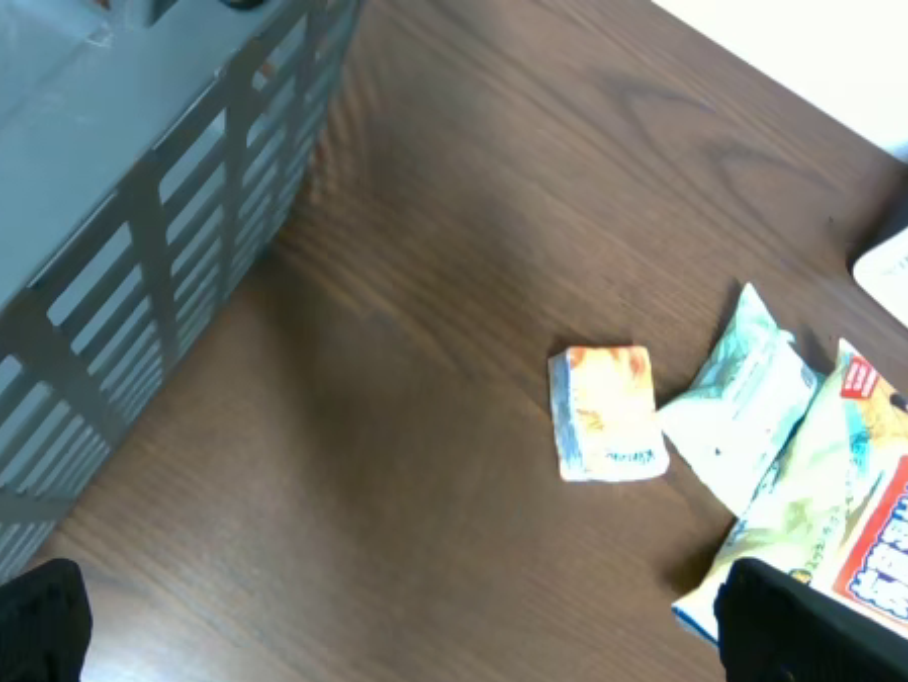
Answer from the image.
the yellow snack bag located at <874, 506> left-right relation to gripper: Right.
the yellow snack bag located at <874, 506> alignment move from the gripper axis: 26 cm right, then 15 cm down.
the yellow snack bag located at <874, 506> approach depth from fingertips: 21 cm.
